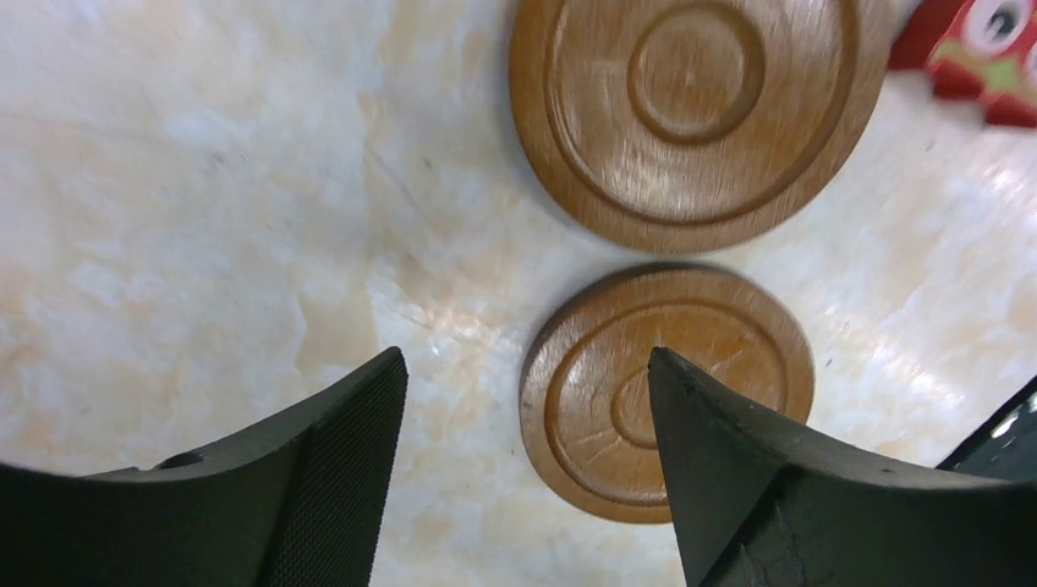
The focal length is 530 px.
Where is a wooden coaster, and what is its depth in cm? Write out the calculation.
Position in the image: (696, 311)
Edges: (536, 470), (771, 299)
Size in the image = sqrt((771 - 536)^2 + (470 - 299)^2) = 291 px
Actual size ≈ 10.7 cm
Distance from the camera = focal length * actual size / size in the image = 530 * 10.7 / 291 = 19.5 cm
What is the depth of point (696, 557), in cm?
11.0
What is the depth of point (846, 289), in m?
0.191
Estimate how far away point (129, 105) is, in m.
0.157
